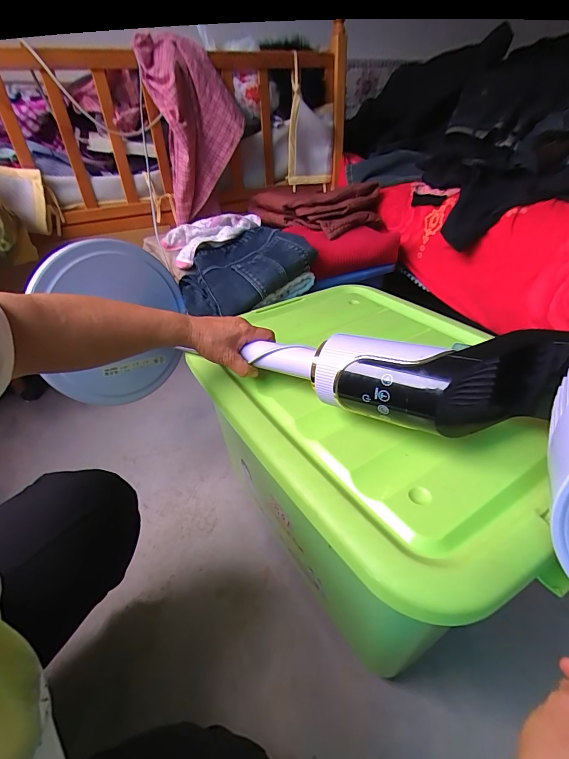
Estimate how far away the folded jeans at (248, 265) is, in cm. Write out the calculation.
Edge pixels: (181, 294), (314, 249)
Physical size ≈ 32.4 cm
Apparent size = √((314 - 181)² + (294 - 249)²) = 140 px
Focal length ≈ 360 px
Depth = focal length · physical size / apparent size = 360 · 32.4 / 140 = 83.3 cm
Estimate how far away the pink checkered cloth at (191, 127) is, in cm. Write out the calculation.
Edge pixels: (145, 31), (193, 221)
Physical size ≈ 49.3 cm
Apparent size = √((193 - 145)² + (221 - 31)²) = 196 px
Depth = focal length · physical size / apparent size = 360 · 49.3 / 196 = 90.6 cm
